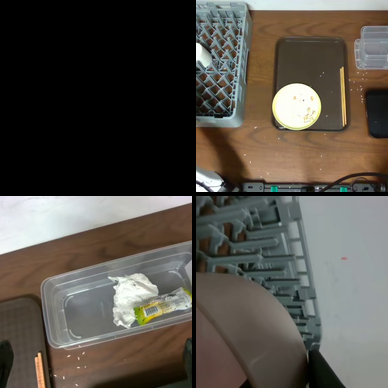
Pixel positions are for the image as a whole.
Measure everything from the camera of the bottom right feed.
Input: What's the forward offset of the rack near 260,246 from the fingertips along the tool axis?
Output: 8.5 inches.
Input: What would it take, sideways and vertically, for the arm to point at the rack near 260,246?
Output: Left 1.8 inches / up 0.7 inches.
